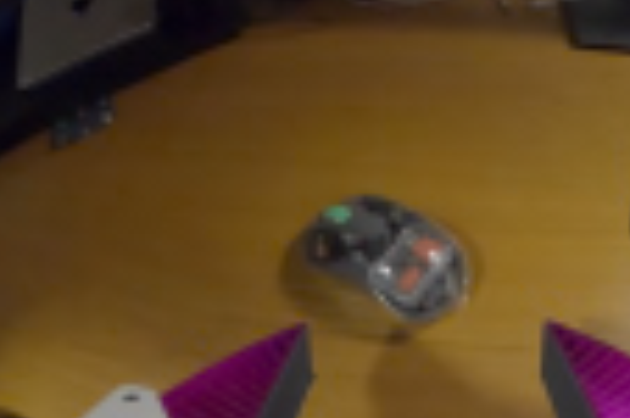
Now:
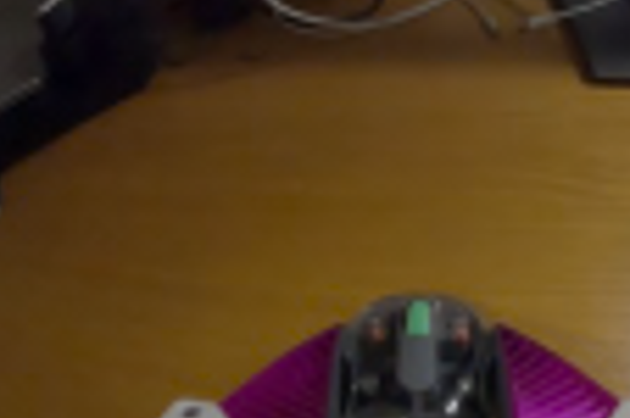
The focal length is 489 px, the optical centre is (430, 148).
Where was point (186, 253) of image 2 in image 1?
[276, 138]
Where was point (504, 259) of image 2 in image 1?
[496, 148]
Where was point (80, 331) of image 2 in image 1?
[189, 187]
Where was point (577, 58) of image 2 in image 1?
[567, 29]
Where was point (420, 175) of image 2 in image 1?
[444, 97]
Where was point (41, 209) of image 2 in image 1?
[154, 115]
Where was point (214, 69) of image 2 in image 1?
[294, 27]
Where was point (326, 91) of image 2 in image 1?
[379, 44]
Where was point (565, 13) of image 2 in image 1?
out of view
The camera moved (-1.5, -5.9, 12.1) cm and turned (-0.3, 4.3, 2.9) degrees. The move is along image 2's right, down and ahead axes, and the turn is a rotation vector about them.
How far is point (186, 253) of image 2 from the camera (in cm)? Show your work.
Match in image 1: (276, 138)
Lens distortion: too large to triangulate
Estimated depth ~ 23.4 cm
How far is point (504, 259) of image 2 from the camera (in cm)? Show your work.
Match in image 1: (496, 148)
Lens distortion: small
With the camera's turn undone = (496, 148) rotated by (0.3, -4.3, -2.9) degrees = (459, 143)
Shift in y = 143 - 259 = -116 px
Pixels from centre = 143 - 148 = -5 px
Depth = (focal length * move down - pixels from centre * move ahead) / shift = (489 * (-5.9) - (-5) * 12.1) / (-116) = (-2885.1 - (-60.5)) / (-116) = -2824.6 / (-116) = 24.3 cm
